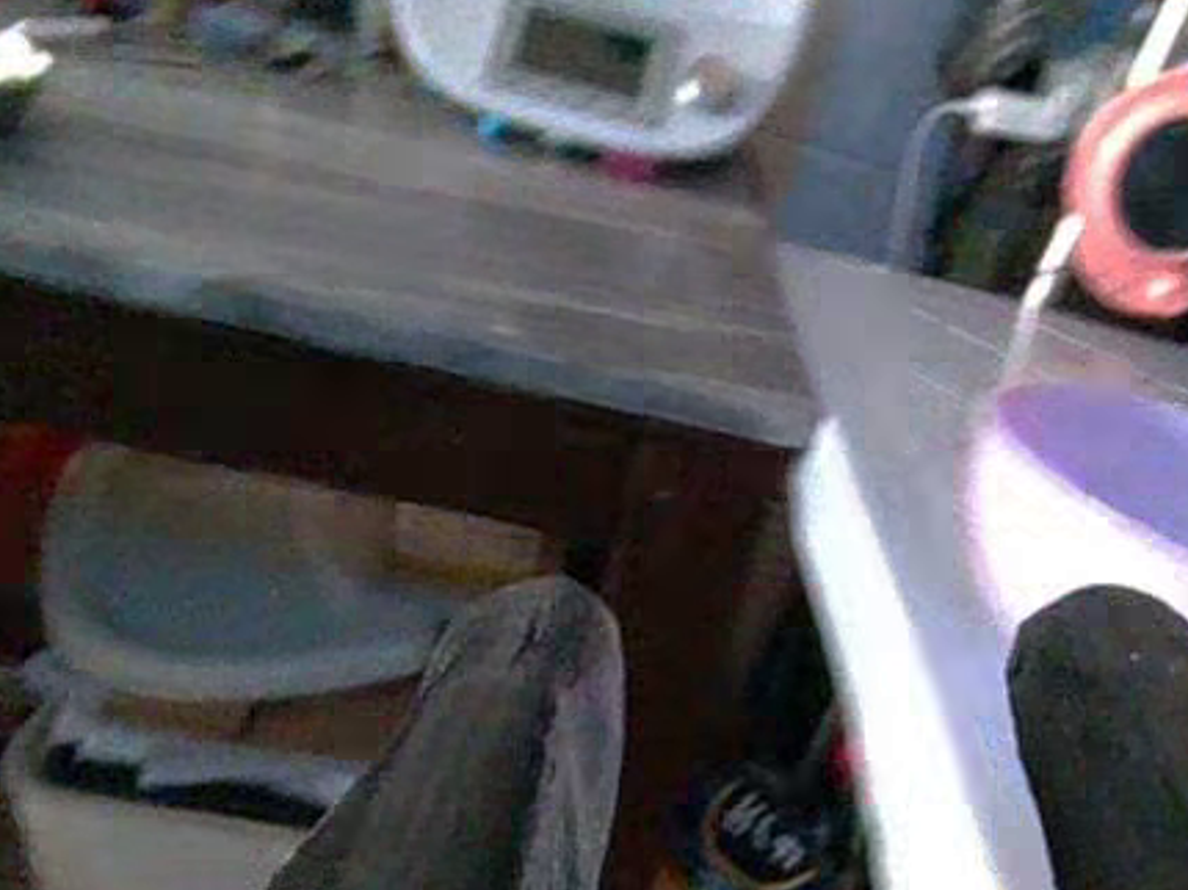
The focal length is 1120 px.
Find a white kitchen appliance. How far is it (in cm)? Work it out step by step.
Position in the image: (570, 42)
Edge pixels: (399, 40), (802, 40)
Size in pixels = 802 − 399 = 403 px
Physical size ≈ 27.1 cm
Distance = focal length × physical size ÷ size in pixels = 1120 × 27.1 ÷ 403 = 75.3 cm
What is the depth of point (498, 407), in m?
0.450
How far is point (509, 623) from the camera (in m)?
0.087
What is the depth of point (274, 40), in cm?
79.6
